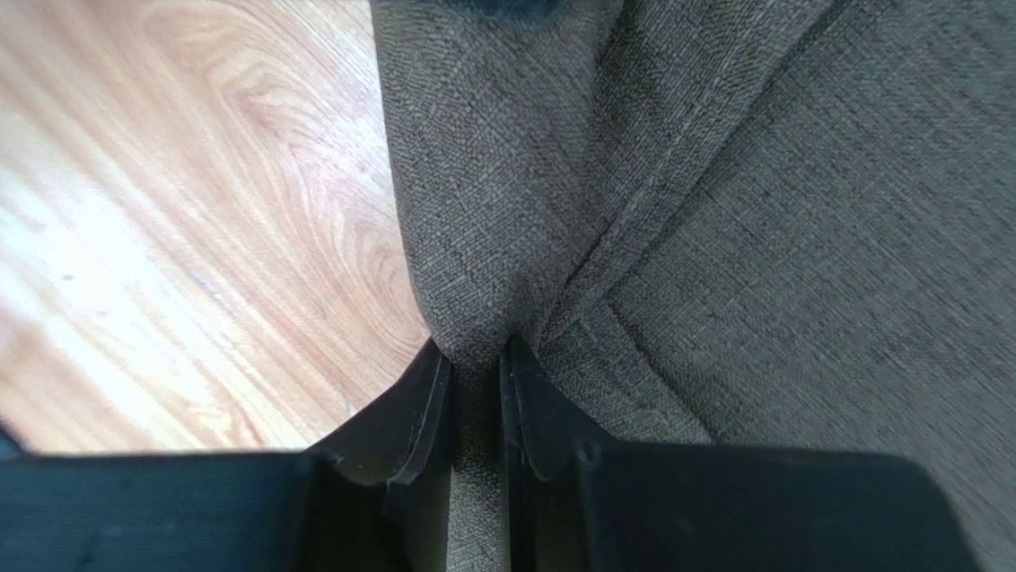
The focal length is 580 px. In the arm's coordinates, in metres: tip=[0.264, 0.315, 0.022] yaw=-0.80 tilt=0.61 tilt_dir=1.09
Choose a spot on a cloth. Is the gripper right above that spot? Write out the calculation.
Cloth: at (726, 166)
Spot straight below the gripper: (479, 335)
Offset right in the image ~ 0.057 m
Offset up in the image ~ 0.046 m
Image right, in the arm's axes = (cos(yaw), sin(yaw)) = (cos(-0.80), sin(-0.80)) = (0.697, -0.717)
Image up, in the arm's axes = (-sin(yaw), cos(yaw)) = (0.717, 0.697)
Move = offset right * image right + offset up * image up = 0.057 * (0.697, -0.717) + 0.046 * (0.717, 0.697) = (0.073, -0.009) m
Goal = tip + move = (0.264, 0.315) + (0.073, -0.009) = (0.337, 0.306) m
Distance to move = sqrt(0.073**2 + (-0.009)**2) = 0.074 m
Lined up (within 0.02 m)? 0.074 >= 0.02, so no
